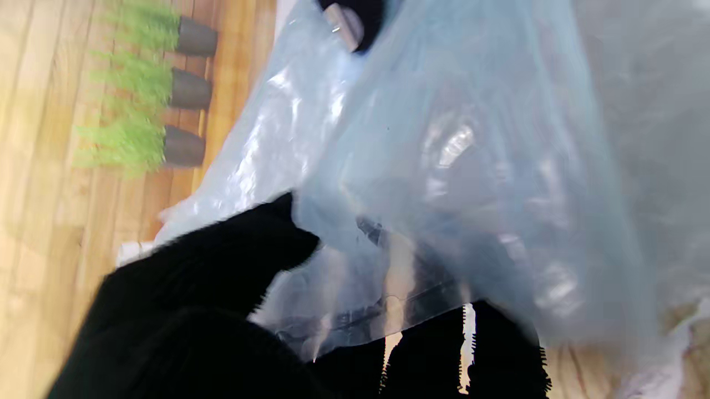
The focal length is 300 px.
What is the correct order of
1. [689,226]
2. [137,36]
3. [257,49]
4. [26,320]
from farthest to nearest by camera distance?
[257,49] → [137,36] → [26,320] → [689,226]

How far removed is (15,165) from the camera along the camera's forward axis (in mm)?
331

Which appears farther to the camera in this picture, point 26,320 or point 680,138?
point 26,320

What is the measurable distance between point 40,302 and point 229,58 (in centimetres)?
38.9

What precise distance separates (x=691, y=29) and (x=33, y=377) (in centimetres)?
56.4

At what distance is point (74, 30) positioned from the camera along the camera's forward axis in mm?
366

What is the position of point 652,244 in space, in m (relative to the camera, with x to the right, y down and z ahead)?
(0.095, 0.011, 0.093)

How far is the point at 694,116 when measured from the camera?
0.281 ft

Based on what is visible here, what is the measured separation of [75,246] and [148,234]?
0.249 feet

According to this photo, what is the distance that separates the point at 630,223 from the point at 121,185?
18.20 inches

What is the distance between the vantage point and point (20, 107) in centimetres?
33.6

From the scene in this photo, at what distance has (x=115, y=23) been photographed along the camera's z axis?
0.39 m

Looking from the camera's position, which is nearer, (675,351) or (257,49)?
(675,351)

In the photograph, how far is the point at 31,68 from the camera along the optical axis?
0.34 meters

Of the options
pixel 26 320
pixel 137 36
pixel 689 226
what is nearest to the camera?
pixel 689 226

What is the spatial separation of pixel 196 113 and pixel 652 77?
457mm

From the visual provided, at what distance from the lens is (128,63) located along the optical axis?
15.36 inches

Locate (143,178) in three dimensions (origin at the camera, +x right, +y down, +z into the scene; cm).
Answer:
(-25.8, -4.0, 38.3)

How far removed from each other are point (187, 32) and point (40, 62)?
0.573 feet

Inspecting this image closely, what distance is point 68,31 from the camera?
0.36 m

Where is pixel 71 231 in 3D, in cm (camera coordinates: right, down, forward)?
(-32.2, 2.5, 34.9)

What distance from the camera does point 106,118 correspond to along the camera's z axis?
0.37 meters

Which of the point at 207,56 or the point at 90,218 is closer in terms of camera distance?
the point at 90,218
